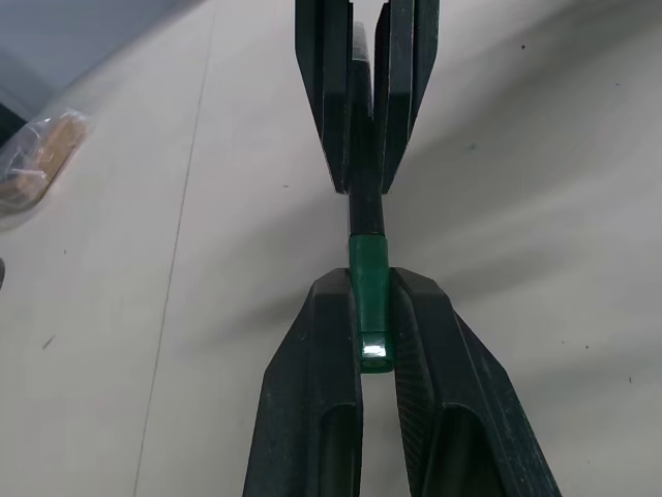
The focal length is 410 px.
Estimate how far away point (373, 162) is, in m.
0.11
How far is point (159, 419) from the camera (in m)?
0.21
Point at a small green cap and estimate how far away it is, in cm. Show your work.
Pixel: (369, 270)
Endpoints: (367, 235), (373, 372)
Apparent span = √((373 − 367)² + (372 − 235)²) = 137 px
True span ≈ 3.2 cm
Distance = focal length × true span / apparent span = 410 × 3.2 / 137 = 9.6 cm
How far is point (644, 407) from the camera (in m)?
0.12
